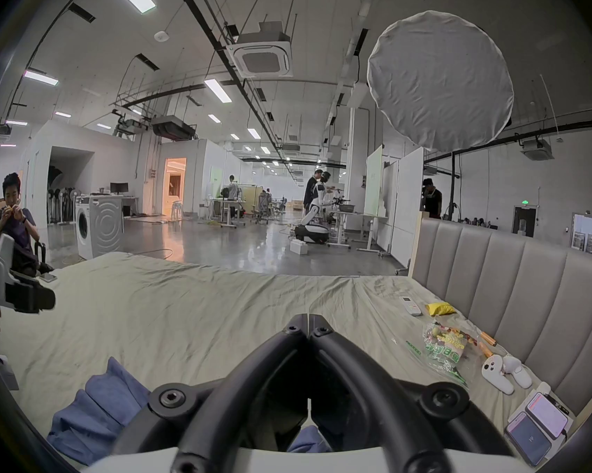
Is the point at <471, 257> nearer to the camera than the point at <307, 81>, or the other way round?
the point at <471, 257>

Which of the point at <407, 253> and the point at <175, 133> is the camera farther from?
the point at <175, 133>

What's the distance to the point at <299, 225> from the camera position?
4.12 m

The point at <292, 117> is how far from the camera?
7.19 m

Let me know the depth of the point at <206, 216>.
6.58 m

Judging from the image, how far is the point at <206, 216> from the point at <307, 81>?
5.71 m

